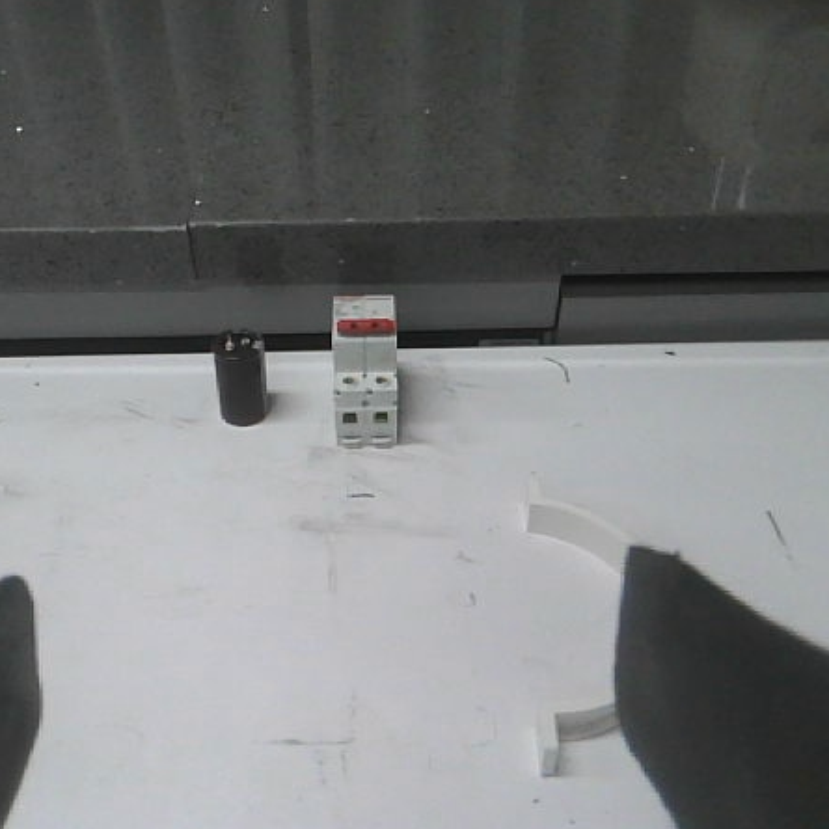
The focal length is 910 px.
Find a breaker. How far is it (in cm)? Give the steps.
Location: (362, 332)
Edge pixels: (363, 296), (367, 443)
Span in the image = sqrt((367 - 363)**2 + (443 - 296)**2) = 147 px
Actual span ~ 8.3 cm
Depth = focal length * actual span / span in the image = 910 * 8.3 / 147 = 51.4 cm
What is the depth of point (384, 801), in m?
0.362
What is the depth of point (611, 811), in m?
0.356
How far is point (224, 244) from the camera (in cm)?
54.9
